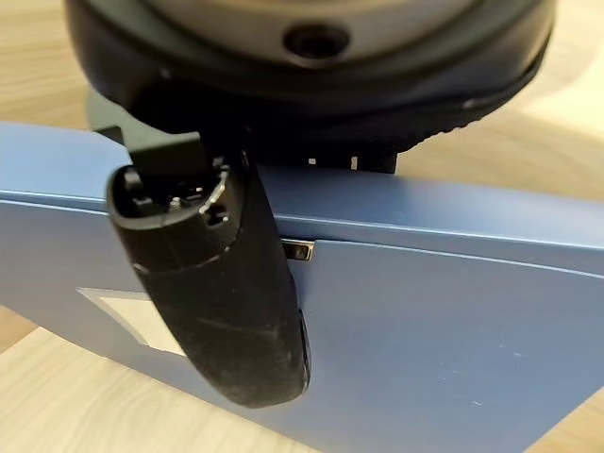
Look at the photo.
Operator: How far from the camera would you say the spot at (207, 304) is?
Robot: 6.7 cm
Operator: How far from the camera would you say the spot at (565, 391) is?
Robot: 10.7 cm
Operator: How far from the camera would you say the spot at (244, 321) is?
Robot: 7.2 cm
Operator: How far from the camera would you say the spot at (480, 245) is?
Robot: 7.2 cm
